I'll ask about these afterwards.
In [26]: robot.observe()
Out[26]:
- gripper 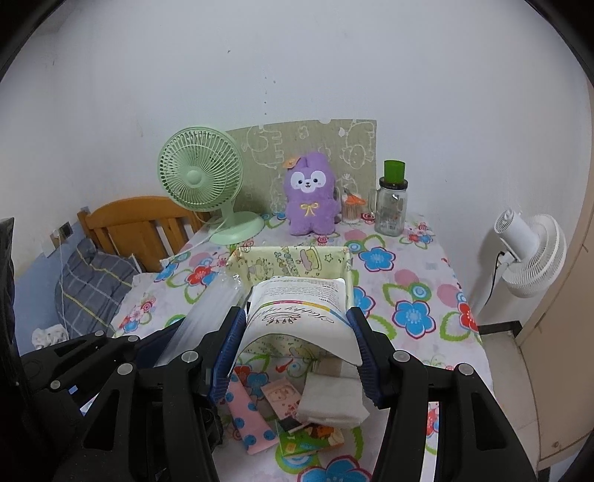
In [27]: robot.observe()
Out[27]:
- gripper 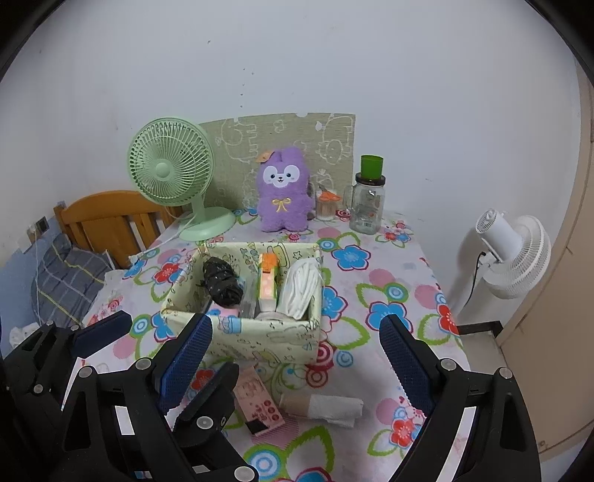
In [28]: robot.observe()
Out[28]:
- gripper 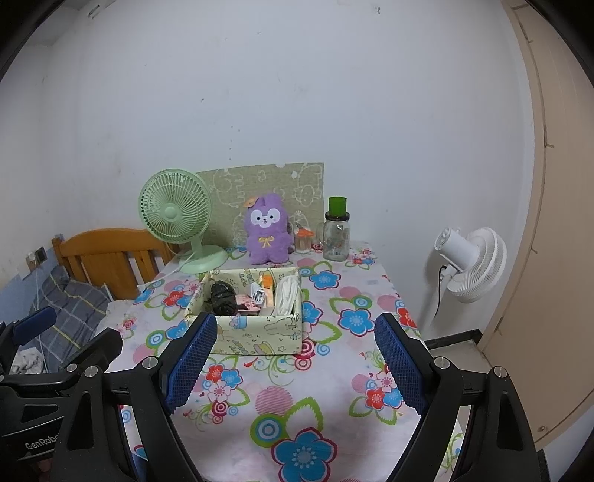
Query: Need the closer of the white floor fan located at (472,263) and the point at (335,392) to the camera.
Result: The point at (335,392)
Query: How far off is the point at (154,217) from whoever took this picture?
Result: 53.6 centimeters
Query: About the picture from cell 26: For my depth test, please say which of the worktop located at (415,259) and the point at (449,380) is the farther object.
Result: The worktop located at (415,259)
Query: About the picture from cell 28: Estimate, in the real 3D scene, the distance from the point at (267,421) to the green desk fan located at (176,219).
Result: 51.1 centimeters
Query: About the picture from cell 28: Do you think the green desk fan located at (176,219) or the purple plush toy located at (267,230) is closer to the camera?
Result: The green desk fan
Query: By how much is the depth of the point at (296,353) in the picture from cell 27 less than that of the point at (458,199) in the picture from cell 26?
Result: 31.6 centimeters
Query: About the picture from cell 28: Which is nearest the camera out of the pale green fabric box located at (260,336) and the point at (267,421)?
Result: The point at (267,421)
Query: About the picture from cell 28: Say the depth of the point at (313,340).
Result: 41.3 centimeters
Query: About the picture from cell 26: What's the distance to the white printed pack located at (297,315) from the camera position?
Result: 10.8 centimeters
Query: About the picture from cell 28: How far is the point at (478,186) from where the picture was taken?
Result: 68.9 centimeters
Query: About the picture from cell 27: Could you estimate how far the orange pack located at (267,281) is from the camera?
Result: 30.4 centimeters
